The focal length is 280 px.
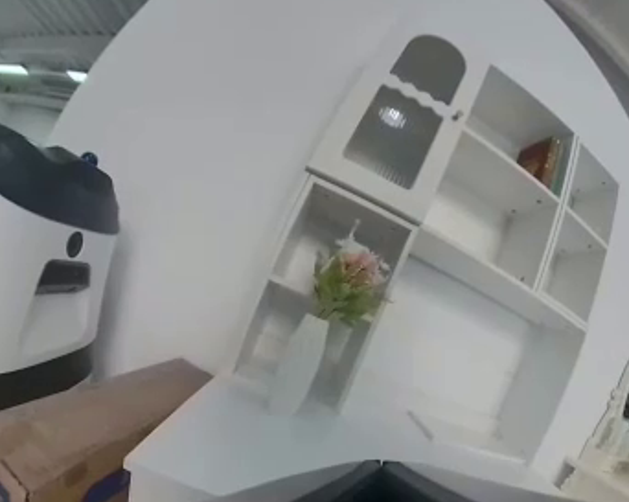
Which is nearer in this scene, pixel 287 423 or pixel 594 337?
pixel 287 423

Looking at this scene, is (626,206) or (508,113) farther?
(626,206)

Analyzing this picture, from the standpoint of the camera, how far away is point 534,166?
30.11 inches

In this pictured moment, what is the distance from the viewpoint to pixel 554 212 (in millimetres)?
680

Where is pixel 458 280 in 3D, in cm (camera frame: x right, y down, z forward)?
(49.1, 8.4, 86.9)

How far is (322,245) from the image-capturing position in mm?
891

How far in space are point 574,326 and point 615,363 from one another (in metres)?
0.80

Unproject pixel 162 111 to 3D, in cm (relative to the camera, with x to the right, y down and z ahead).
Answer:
(-52.6, -49.3, 94.1)

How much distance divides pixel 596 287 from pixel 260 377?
111.6cm

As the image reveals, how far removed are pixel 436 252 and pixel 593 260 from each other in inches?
25.08

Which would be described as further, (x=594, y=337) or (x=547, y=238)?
(x=594, y=337)

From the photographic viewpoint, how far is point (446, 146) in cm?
67.0

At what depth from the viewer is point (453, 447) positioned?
573mm

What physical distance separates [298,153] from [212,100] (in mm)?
363

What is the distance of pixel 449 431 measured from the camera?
68.5 centimetres

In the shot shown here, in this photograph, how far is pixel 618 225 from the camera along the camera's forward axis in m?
0.95

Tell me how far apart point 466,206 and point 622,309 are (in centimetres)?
111.5

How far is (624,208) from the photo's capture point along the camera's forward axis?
0.97m

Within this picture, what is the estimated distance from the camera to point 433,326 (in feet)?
2.76

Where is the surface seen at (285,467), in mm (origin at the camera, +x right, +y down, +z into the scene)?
(-56, 303, 325)

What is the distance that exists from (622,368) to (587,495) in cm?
74.2
